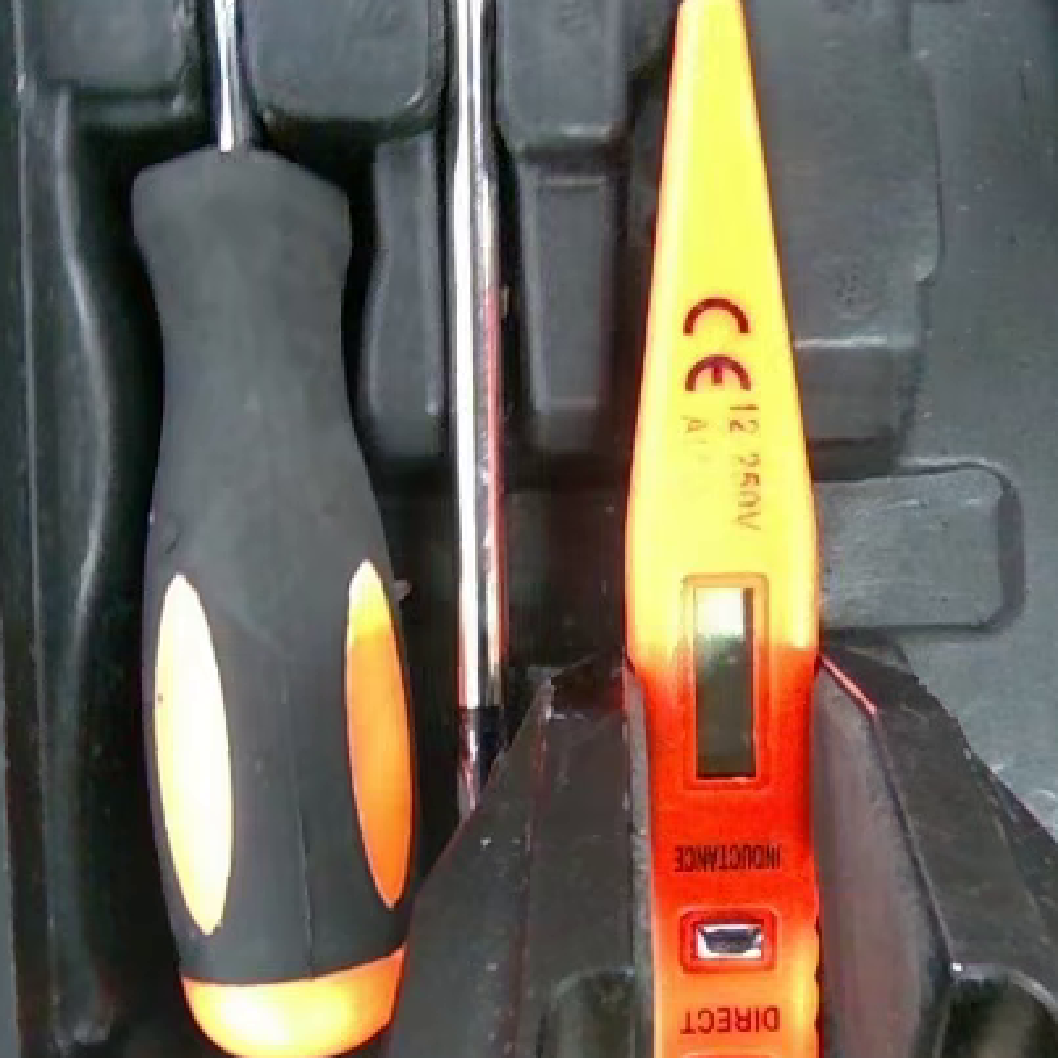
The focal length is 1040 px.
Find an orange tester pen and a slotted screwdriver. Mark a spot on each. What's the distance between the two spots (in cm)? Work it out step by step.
Orange tester pen: at (712, 649), depth ≈ 9.0 cm
Slotted screwdriver: at (266, 754), depth ≈ 9.0 cm
Difference in the image plane ≈ 4.0 cm
Depth difference = 9.0 - 9.0 = 0.0 cm
Total distance = sqrt(difference in the image plane^2 + depth difference^2) = sqrt(4.0^2 + 0.0^2) = 4.0 cm
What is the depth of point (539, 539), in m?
0.112
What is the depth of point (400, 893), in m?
0.094
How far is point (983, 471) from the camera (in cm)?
11.8
